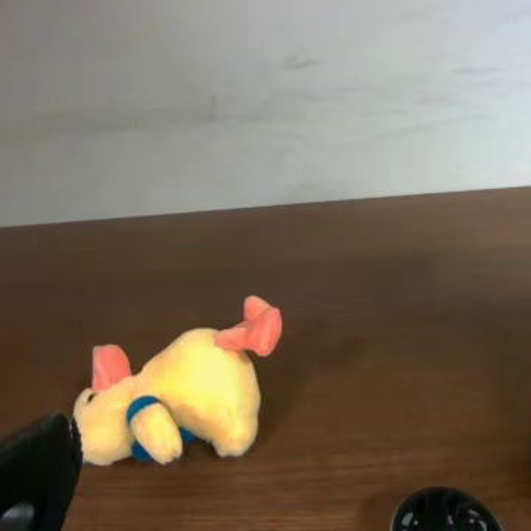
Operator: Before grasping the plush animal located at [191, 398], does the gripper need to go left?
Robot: Yes.
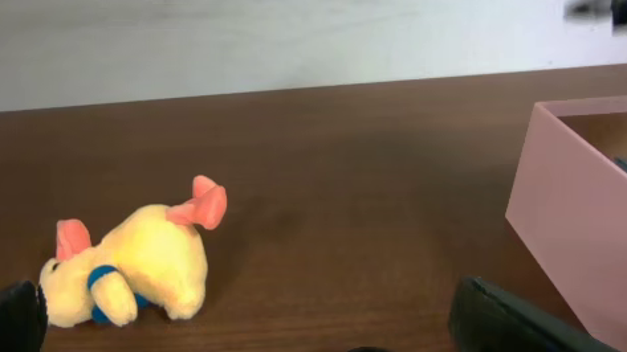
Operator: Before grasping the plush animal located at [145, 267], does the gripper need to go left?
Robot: Yes.
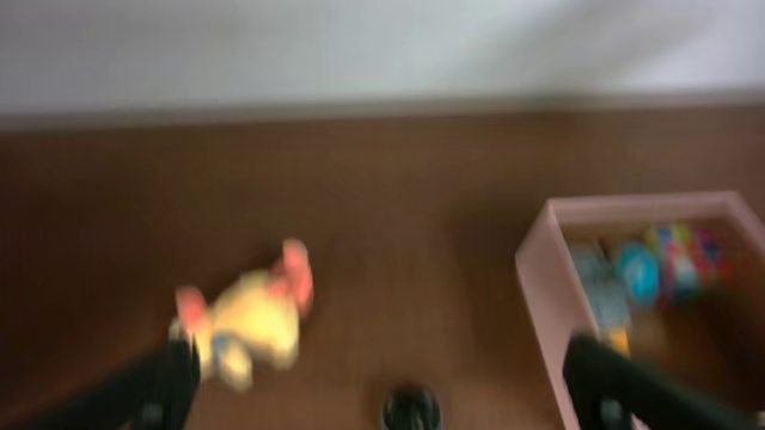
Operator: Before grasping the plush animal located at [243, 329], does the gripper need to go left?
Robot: Yes.
